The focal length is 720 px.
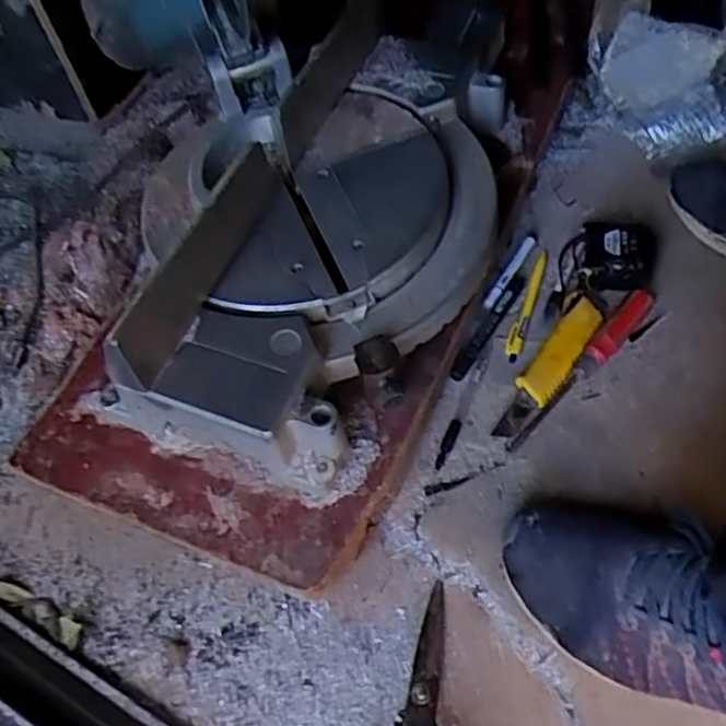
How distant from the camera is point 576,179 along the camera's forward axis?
2.595 feet

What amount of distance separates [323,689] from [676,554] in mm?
266

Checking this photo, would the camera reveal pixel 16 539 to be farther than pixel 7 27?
No

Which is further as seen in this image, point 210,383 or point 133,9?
point 133,9

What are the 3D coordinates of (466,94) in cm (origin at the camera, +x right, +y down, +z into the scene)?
(10.7, -27.7, 74.5)

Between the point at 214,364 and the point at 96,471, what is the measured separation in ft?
0.48

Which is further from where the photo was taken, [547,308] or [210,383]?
[547,308]

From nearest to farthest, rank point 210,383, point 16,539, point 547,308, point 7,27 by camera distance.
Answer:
1. point 210,383
2. point 16,539
3. point 547,308
4. point 7,27

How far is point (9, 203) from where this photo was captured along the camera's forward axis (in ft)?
2.65

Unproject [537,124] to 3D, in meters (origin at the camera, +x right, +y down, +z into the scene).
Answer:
(0.192, -0.263, 0.793)

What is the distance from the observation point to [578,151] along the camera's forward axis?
0.81 meters

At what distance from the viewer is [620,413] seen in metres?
0.63

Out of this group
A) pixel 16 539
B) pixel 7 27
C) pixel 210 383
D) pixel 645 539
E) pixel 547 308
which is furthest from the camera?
pixel 7 27

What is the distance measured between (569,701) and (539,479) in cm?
16.7

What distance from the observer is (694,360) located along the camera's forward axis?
64.8 cm

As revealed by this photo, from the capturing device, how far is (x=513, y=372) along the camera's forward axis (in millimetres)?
652

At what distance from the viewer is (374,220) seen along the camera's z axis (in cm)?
63.3

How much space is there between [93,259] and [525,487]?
456mm

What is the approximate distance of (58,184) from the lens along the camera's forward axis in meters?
0.82

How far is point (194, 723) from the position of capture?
1.692 ft

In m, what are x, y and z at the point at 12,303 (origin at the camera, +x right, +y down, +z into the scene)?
(-0.352, -0.060, 0.725)

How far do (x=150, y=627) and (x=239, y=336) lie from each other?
23.6 cm

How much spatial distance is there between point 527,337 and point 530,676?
11.56 inches
